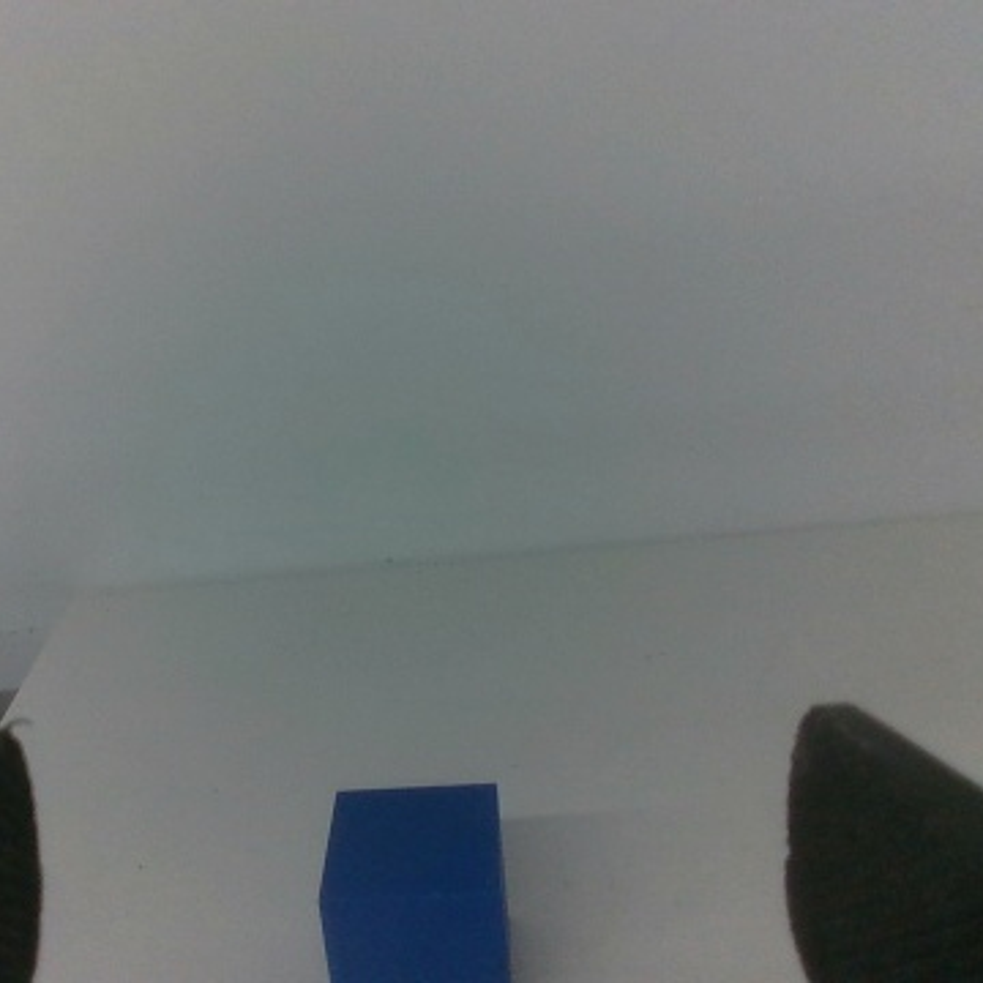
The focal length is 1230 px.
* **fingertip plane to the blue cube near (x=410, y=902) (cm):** 17.4
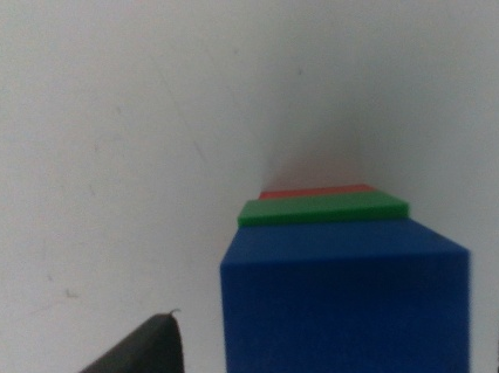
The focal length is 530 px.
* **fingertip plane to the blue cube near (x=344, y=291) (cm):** 2.2
